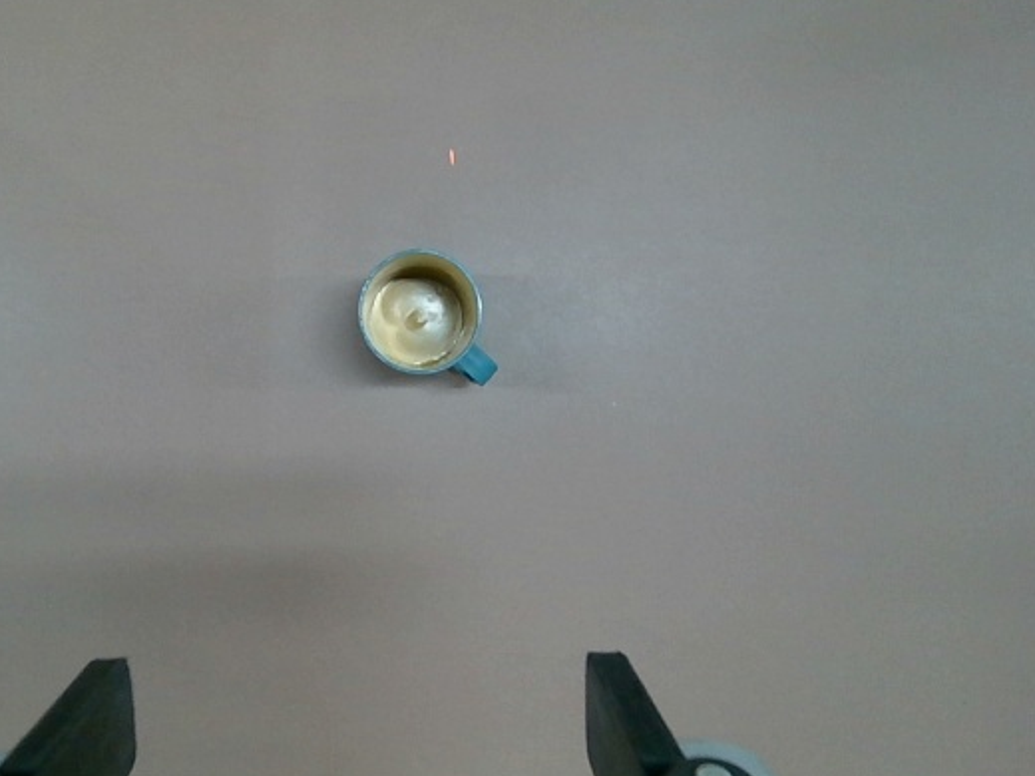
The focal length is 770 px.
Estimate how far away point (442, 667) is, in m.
0.610
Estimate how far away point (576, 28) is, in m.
0.599
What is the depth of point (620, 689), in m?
0.131
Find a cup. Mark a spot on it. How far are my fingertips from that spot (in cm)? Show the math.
Where the fingertips would meet: pixel (360, 669), depth: about 16.4 cm
Cup: pixel (420, 301), depth: about 59.9 cm
Ahead = object depth - fingertip depth = 59.9 - 16.4 = 43.5 cm
Right of the fingertips: about 1.8 cm
Down from the fingertips: about -12.8 cm
Total distance = sqrt(ahead^2 + right^2 + down^2) = sqrt(43.5^2 + 1.8^2 + (-12.8)^2) = 45.4 cm
